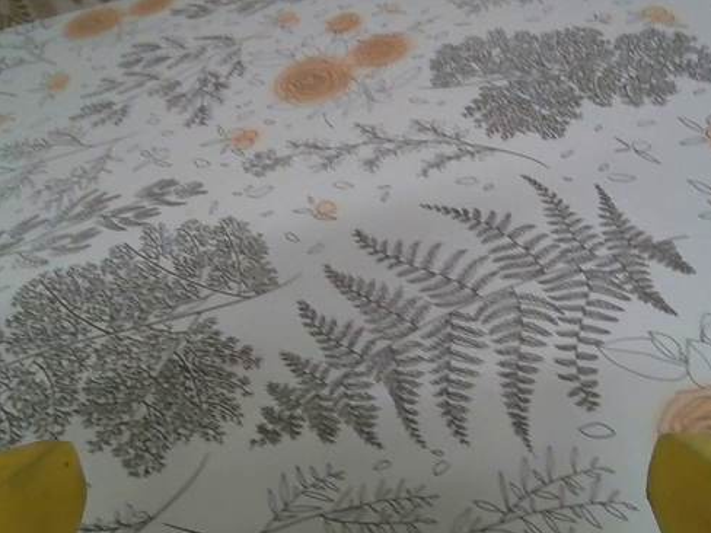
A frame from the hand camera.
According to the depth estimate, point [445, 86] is 0.275 meters from the camera.
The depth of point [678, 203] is 0.212 meters.
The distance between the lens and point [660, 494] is 0.091 meters.
